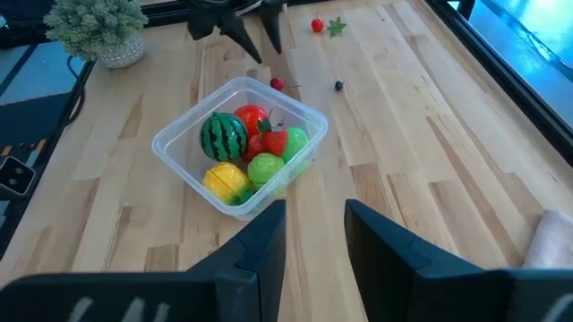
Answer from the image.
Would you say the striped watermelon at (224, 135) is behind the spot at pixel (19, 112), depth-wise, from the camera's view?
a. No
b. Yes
a. No
